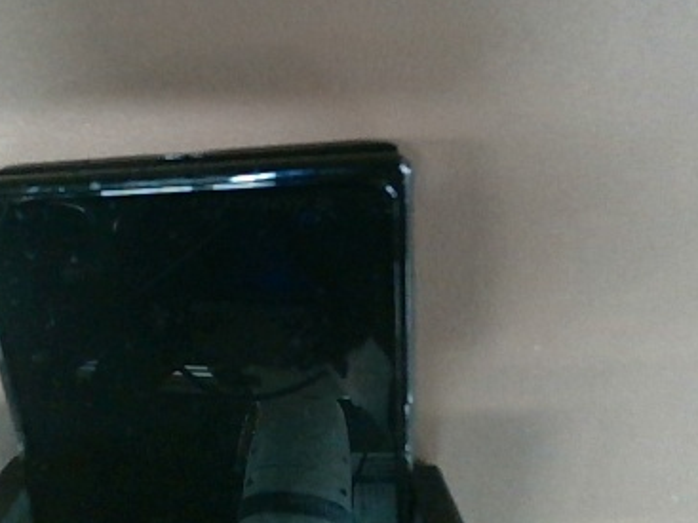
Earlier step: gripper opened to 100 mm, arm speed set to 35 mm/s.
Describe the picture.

A shiny black, flat-topped object with reflections on it sits against a plain beige-grey surface, with dark gripper tips at the bottom edge.

what depth is the point at pixel column 198, row 375 at
(in metres)

0.127 metres

Find the distance between the spot at column 200, row 402 and the camera. (in metres)

0.130 metres

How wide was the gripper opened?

100 mm

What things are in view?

A glossy black object, a plain surface, dark gripper tips

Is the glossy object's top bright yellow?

No, it's black.

